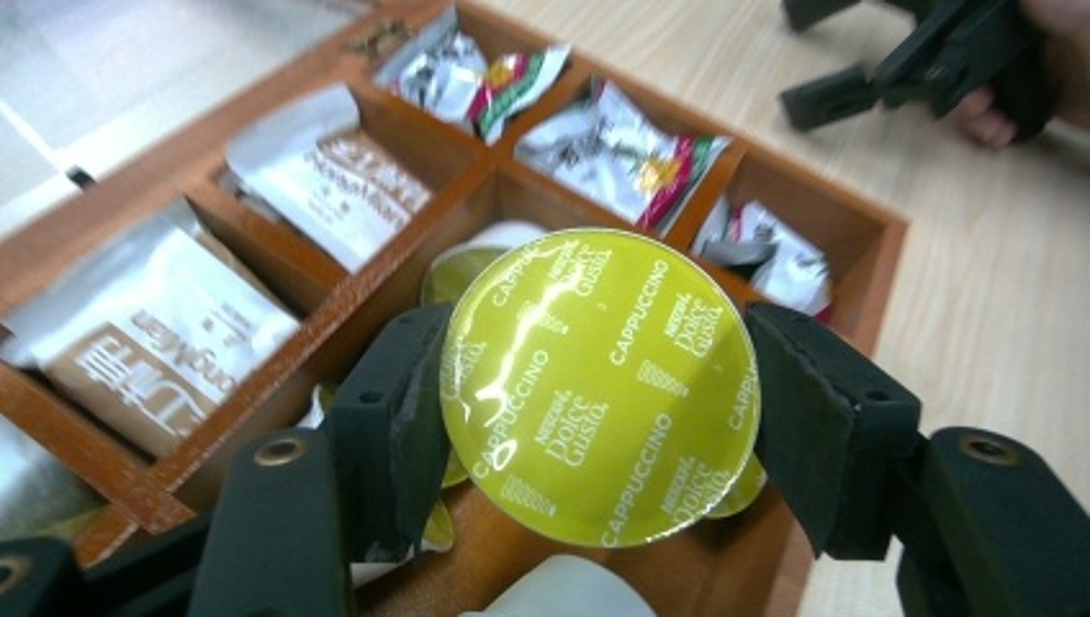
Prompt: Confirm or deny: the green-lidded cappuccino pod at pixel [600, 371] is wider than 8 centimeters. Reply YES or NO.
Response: NO.

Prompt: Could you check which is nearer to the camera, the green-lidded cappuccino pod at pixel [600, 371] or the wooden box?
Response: Pretty sure it's the green-lidded cappuccino pod.

